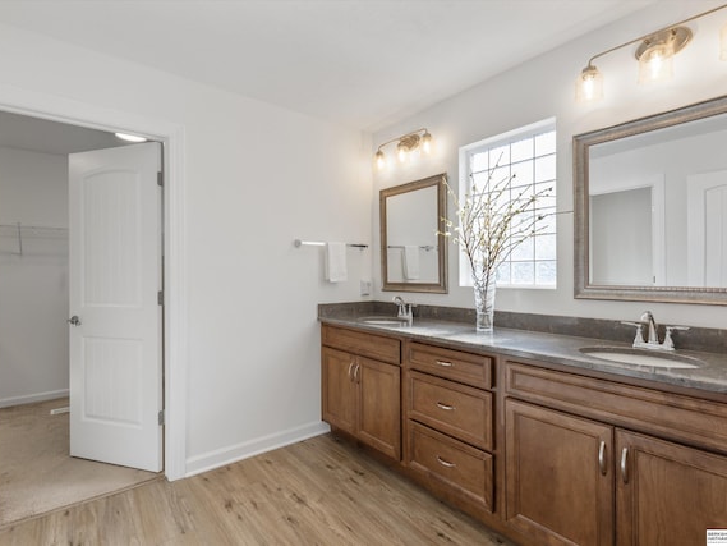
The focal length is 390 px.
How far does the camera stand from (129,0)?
1728 mm

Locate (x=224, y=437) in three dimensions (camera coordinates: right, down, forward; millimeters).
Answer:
(-927, 1097, 2566)

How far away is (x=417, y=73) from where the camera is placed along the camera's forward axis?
7.82 feet

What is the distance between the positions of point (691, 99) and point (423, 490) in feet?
7.62

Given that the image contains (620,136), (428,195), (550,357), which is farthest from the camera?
(428,195)

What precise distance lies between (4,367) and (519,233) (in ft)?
14.9

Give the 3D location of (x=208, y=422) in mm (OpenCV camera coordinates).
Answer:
(-1005, 972, 2504)

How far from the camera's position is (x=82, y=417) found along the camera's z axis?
2.56 m

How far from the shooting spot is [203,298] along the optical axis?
8.15ft

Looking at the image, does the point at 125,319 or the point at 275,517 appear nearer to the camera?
the point at 275,517

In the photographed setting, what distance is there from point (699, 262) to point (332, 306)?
2235 millimetres

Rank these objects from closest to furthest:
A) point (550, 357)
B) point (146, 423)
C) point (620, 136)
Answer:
point (550, 357)
point (620, 136)
point (146, 423)

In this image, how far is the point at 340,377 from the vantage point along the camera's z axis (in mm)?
2768

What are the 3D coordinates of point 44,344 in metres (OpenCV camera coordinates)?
(-3.10, 0.69, 3.72)

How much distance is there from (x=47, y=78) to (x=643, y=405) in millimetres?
3026

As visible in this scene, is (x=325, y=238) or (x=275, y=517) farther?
(x=325, y=238)

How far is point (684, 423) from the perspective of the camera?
124 cm

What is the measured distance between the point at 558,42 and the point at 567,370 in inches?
67.4

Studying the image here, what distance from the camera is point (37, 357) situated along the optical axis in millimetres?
3677

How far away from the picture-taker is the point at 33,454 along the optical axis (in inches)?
103

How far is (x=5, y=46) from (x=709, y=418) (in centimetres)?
327

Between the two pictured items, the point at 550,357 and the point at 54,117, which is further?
the point at 54,117

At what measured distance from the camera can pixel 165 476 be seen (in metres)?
2.37
